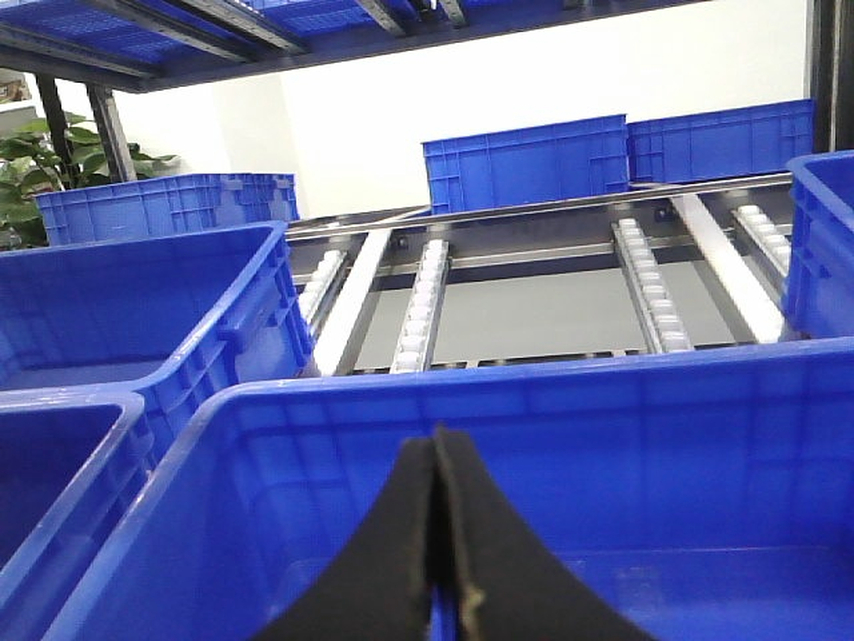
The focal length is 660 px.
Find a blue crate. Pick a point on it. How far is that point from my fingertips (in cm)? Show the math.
Where the fingertips would meet: pixel (439, 486), depth ≈ 11.7 cm
Blue crate: pixel (570, 159), depth ≈ 141.5 cm
Forward = object depth - fingertip depth = 141.5 - 11.7 = 129.8 cm
Right of the fingertips ≈ 31.4 cm
Down from the fingertips ≈ -34.5 cm
Straight-line distance = √(forward² + right² + down²) = √(129.8² + 31.4² + (-34.5)²) = 137.9 cm
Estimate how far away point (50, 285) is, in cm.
81.8
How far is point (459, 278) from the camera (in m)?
1.09
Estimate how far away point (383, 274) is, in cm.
102.5
